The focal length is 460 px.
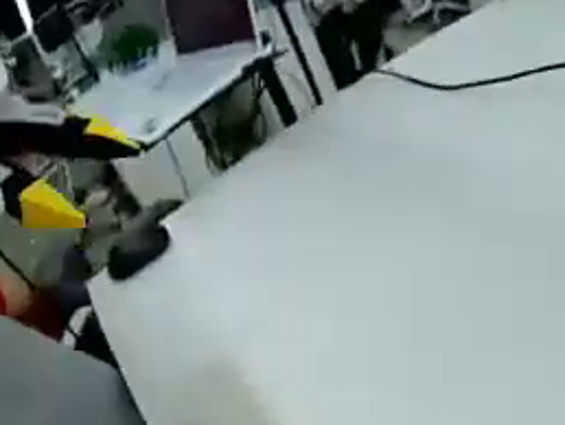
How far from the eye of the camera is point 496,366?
26.5 centimetres

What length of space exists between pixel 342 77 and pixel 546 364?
2599mm

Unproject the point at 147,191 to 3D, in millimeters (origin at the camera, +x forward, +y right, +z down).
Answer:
(2324, -692, -117)

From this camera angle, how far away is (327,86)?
246.6 centimetres

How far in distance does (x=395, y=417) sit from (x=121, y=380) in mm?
302

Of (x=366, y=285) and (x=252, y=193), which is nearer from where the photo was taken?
(x=366, y=285)

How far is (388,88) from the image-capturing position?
0.74 m

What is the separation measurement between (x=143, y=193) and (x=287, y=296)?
6.706ft

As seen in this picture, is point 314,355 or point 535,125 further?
point 535,125

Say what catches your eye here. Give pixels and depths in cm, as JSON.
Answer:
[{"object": "table", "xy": [531, 237], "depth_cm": 34.2}]

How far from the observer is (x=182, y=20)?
934 mm

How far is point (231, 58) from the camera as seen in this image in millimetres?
830

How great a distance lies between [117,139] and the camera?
0.35 m

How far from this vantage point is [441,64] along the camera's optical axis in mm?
733

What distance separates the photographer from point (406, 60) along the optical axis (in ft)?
2.70

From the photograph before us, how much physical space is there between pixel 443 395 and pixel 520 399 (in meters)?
0.05

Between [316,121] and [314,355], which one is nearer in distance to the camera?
[314,355]

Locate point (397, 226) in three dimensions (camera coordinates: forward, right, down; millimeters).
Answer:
(431, 109, 12)
